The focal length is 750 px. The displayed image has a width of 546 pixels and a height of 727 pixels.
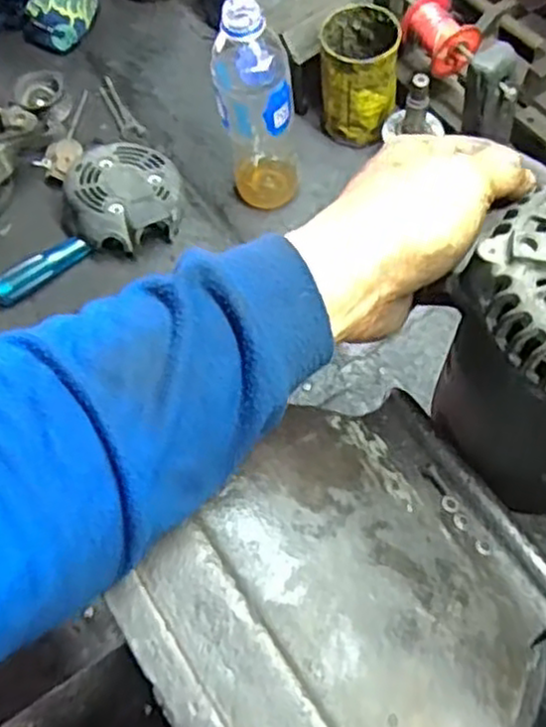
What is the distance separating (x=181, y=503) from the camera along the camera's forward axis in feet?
0.943

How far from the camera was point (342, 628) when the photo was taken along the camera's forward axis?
30.2 centimetres

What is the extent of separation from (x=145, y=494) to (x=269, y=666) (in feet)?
0.270

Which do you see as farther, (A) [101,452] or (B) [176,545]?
(B) [176,545]

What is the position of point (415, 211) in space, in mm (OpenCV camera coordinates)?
(60, -64, 311)

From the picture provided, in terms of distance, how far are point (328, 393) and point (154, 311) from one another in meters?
0.375

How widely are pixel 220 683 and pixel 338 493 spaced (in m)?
0.098

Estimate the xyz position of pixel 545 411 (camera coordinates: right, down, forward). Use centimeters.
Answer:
(11.7, 2.0, 31.9)

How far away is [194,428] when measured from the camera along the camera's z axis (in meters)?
0.274

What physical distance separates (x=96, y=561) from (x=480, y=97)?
53.5 cm

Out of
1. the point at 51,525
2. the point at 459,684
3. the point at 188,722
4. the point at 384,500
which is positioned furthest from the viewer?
the point at 384,500

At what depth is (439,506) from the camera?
1.282 feet

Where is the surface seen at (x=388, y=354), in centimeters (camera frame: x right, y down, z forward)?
(10.2, -0.8, 65.4)

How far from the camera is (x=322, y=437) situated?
1.201 feet

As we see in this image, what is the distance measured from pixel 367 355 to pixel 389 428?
24.1 centimetres

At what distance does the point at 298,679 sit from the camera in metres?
0.285

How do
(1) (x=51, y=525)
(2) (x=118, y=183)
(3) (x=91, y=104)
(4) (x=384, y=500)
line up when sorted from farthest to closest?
(3) (x=91, y=104)
(2) (x=118, y=183)
(4) (x=384, y=500)
(1) (x=51, y=525)

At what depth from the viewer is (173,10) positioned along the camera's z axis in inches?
33.82

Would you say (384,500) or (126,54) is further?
(126,54)

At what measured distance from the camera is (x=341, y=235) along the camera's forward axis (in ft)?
1.016

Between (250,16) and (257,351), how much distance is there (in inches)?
14.37

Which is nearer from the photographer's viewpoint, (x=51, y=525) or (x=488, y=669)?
(x=51, y=525)

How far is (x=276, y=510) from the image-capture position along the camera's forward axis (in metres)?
0.327
